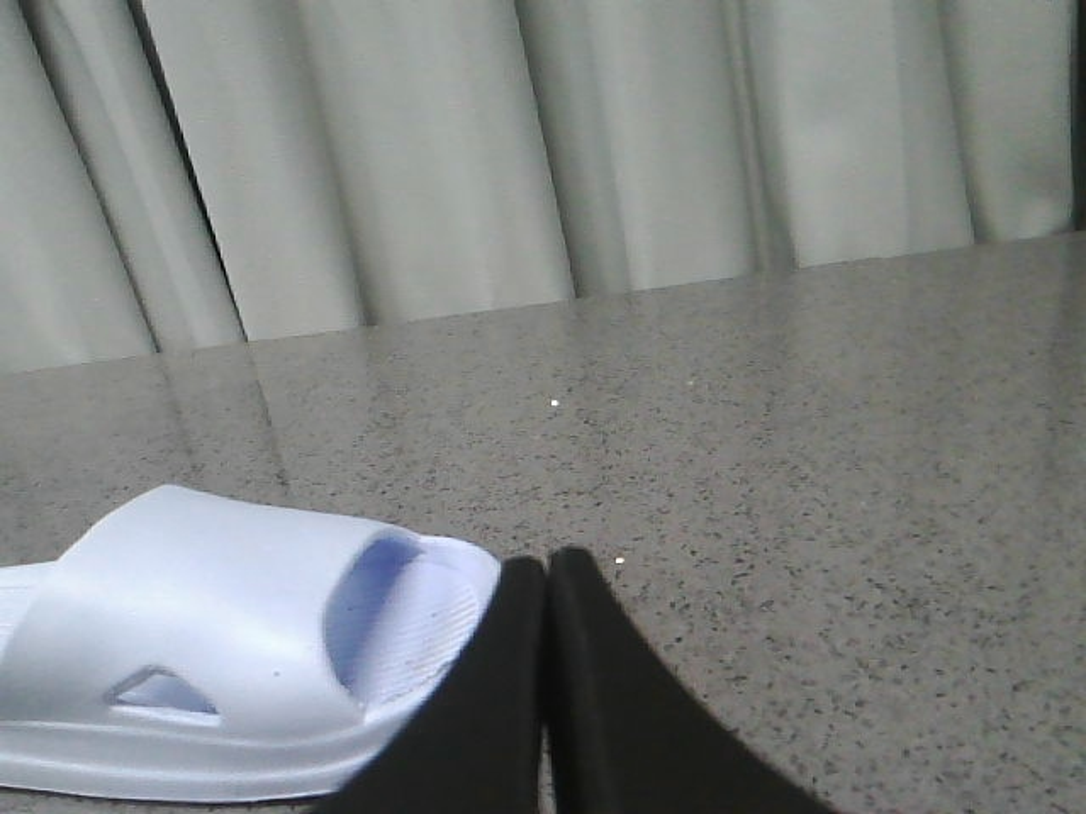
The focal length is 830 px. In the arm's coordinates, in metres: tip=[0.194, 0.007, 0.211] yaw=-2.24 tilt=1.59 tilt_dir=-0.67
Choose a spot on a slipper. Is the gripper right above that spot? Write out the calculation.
Slipper: pixel (216, 648)
Where the gripper would land: below the image
Offset right in the image ≈ -0.097 m
Offset up in the image ≈ 0.086 m
Image right, in the arm's axes = (cos(yaw), sin(yaw)) = (cos(-2.24), sin(-2.24)) = (-0.620, -0.784)
Image up, in the arm's axes = (-sin(yaw), cos(yaw)) = (0.784, -0.620)
Move = offset right · image right + offset up · image up = -0.097 · (-0.620, -0.784) + 0.086 · (0.784, -0.620) = (0.128, 0.023) m
Goal = tip + move = (0.194, 0.007) + (0.128, 0.023) = (0.322, 0.030) m
Length of the move = √(0.128² + 0.023²) = 0.130 m
Lined up (within 0.02 m)? 0.130 ≥ 0.02, so no
